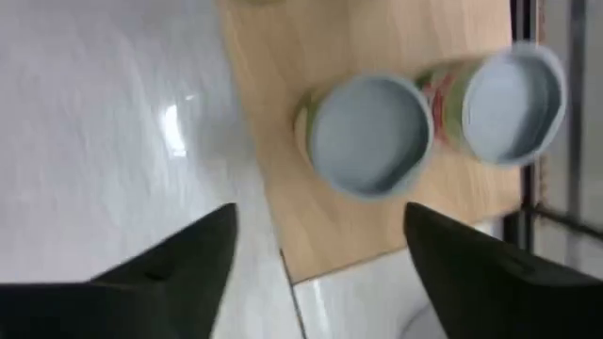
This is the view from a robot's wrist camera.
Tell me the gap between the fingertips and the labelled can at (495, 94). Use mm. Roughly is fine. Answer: approx 121 millimeters
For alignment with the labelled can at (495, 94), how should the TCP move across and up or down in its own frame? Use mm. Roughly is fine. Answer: right: 91 millimeters / up: 37 millimeters
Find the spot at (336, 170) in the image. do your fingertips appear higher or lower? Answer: lower
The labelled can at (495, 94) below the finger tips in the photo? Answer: no
